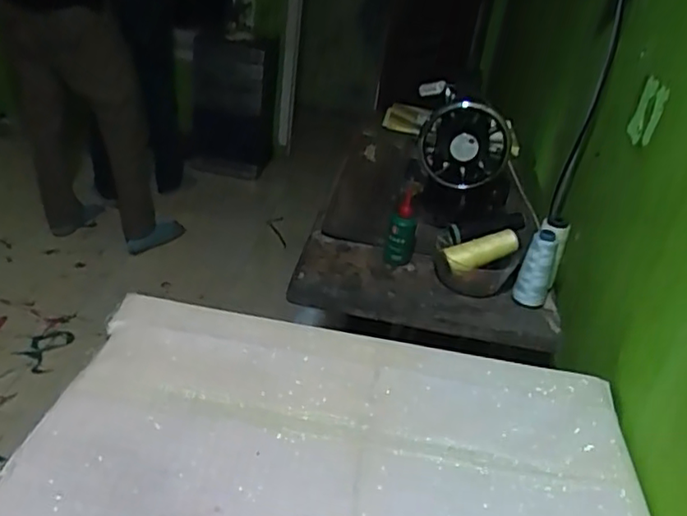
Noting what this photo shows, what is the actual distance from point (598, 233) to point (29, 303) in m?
1.674

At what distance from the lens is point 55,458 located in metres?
0.578

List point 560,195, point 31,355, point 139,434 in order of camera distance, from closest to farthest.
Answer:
point 139,434 → point 560,195 → point 31,355

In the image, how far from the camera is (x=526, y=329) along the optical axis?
2.778ft

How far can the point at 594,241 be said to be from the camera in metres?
0.937

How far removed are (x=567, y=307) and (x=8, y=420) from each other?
133.3 centimetres

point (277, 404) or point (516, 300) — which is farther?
point (516, 300)

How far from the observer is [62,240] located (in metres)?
2.223

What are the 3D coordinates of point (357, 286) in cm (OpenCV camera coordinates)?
(2.0, 4.0, 88.0)

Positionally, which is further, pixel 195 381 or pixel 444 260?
pixel 444 260

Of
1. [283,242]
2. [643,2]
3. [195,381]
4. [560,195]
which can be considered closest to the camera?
[195,381]

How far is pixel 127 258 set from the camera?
2265 mm

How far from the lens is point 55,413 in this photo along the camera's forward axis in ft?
2.026

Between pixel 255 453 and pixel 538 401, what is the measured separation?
12.84 inches

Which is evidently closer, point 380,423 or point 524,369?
point 380,423

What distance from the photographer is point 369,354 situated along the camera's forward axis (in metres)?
0.749

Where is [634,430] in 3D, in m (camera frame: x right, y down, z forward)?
(0.318, 0.188, 0.677)

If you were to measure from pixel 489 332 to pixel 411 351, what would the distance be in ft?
0.463

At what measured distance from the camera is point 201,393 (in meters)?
0.671

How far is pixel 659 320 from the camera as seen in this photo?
67.0cm

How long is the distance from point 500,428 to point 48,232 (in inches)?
80.22

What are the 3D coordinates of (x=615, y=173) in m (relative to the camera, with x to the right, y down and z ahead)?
(0.386, -0.120, 0.882)

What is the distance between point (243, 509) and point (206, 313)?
27.8 centimetres
